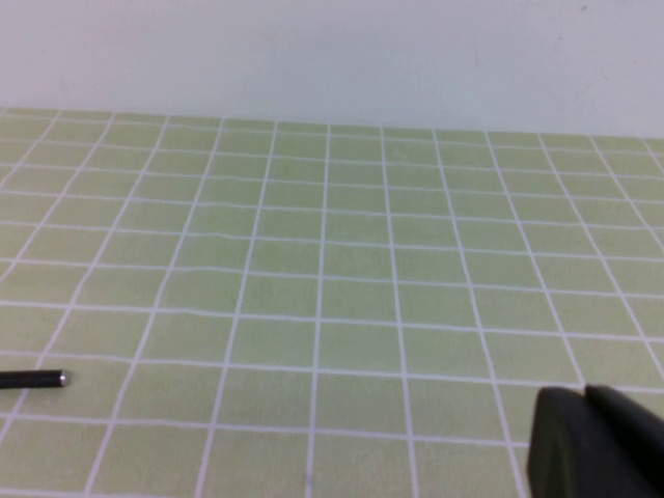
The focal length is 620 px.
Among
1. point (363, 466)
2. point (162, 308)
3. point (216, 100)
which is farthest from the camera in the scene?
point (216, 100)

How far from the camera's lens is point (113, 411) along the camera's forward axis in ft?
0.954

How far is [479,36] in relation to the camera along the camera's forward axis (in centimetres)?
46.7

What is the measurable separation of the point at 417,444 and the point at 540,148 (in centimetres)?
31.5

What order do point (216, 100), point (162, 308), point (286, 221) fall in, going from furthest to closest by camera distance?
point (216, 100) → point (286, 221) → point (162, 308)

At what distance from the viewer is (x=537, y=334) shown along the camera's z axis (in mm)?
353

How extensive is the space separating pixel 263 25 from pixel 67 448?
0.322m

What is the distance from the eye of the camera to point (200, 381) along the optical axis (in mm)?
308

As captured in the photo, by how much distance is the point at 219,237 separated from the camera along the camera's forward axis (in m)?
0.395

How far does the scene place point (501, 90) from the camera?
498 mm

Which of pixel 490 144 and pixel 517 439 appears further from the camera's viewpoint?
pixel 490 144

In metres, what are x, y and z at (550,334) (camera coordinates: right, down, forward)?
(0.128, 0.044, 0.354)

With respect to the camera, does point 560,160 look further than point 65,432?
Yes

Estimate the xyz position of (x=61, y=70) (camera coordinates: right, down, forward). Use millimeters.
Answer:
(-200, -143, 483)

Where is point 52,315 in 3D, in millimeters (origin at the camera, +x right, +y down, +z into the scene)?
(-143, 31, 332)

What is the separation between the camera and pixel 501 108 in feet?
1.672

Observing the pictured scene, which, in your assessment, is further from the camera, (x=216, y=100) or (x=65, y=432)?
(x=216, y=100)

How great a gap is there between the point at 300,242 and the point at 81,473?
0.187 metres

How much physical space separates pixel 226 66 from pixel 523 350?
0.995ft

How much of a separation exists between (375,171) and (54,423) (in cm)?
28.2

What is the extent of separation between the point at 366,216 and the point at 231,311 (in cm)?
12.8

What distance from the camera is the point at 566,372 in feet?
1.093

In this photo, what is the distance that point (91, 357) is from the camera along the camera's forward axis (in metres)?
0.313
